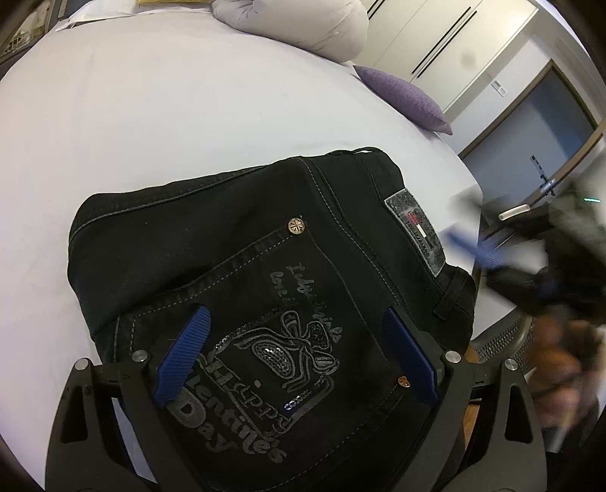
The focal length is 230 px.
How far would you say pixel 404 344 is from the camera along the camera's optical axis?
87 mm

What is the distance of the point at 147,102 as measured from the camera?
0.27 meters

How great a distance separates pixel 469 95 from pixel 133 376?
109.83 inches

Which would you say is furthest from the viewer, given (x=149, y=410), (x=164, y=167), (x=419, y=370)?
(x=164, y=167)

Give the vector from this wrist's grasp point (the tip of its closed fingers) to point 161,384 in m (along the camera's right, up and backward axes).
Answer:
(-0.047, -0.014, 0.071)

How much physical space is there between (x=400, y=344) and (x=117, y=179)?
298 mm

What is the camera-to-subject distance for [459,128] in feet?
6.09

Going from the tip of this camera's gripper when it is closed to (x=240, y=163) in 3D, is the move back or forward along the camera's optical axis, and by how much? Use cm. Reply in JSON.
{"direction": "forward", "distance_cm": 15.1}

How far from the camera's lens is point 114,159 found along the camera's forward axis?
8.10 inches

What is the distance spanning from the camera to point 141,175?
21.3cm

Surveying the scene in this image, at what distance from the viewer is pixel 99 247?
123 millimetres

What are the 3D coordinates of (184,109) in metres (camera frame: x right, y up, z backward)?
(-0.184, 0.214, -0.294)

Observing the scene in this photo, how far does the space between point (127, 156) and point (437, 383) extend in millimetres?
342

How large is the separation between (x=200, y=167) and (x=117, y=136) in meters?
0.14

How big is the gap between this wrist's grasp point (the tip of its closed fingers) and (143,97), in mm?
415

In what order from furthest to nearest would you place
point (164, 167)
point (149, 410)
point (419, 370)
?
1. point (164, 167)
2. point (419, 370)
3. point (149, 410)

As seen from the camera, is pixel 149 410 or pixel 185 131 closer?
pixel 149 410

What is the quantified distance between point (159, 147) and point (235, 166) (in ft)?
0.36

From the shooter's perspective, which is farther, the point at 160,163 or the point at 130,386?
the point at 160,163

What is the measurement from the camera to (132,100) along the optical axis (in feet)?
0.85

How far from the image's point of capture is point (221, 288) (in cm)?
15.7

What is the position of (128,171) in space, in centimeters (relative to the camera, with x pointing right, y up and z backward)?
(-19.9, 8.4, -20.8)

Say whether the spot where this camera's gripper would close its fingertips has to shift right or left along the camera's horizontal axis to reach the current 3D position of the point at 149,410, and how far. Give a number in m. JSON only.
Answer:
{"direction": "left", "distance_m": 0.044}

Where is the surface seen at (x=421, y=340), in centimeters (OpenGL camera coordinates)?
(5.0, -4.0, -8.1)

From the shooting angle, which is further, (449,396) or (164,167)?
(164,167)

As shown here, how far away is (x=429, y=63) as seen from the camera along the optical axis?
59.82 inches

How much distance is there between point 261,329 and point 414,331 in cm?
10.2
